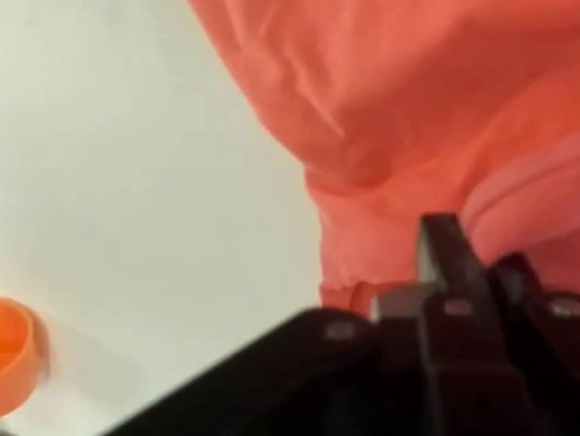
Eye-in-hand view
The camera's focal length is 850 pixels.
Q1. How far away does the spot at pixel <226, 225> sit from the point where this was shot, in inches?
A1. Approx. 14.8 inches

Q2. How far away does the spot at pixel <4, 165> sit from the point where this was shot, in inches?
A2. Approx. 17.0 inches

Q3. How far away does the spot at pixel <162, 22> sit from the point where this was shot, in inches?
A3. Approx. 13.3 inches

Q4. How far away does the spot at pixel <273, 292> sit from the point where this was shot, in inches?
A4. Approx. 15.1 inches

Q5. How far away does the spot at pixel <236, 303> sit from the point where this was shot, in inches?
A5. Approx. 15.7 inches

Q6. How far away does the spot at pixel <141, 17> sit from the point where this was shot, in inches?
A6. Approx. 13.4 inches

